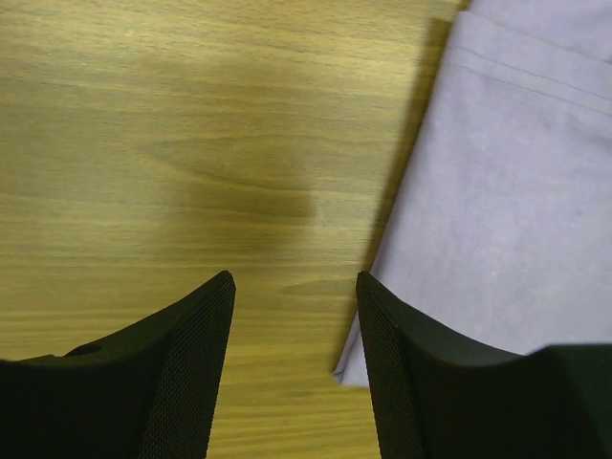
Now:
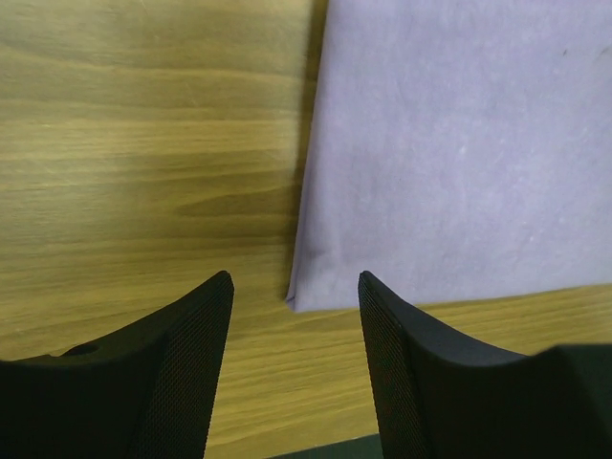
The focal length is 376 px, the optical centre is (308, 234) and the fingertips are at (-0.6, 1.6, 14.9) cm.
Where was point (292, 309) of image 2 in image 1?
[339, 382]
